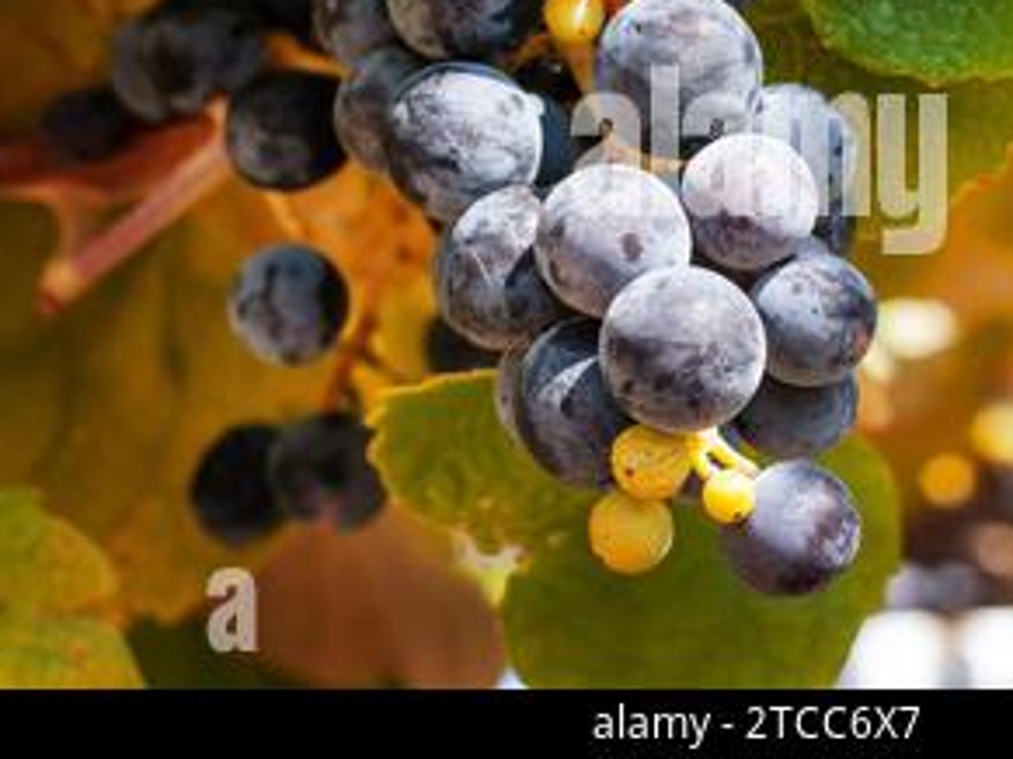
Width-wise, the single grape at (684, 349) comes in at 1.4 cm.
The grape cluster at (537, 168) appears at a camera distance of 32.6 cm.
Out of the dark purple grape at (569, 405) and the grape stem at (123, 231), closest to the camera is the dark purple grape.
